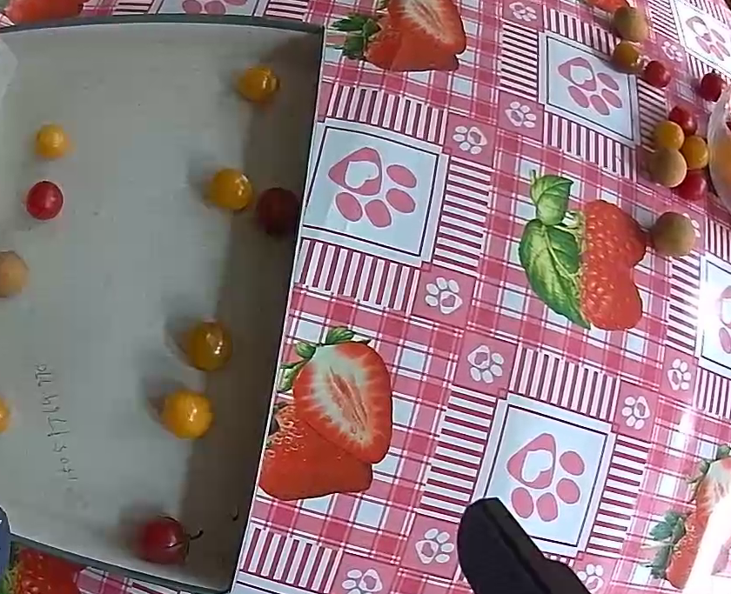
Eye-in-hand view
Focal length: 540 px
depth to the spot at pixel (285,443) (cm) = 25.4
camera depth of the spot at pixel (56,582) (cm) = 22.1
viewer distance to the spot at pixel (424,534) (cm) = 25.0
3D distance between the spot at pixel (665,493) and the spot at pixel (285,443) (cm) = 22.7
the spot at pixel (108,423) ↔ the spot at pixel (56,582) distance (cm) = 9.8
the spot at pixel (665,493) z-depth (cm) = 26.7
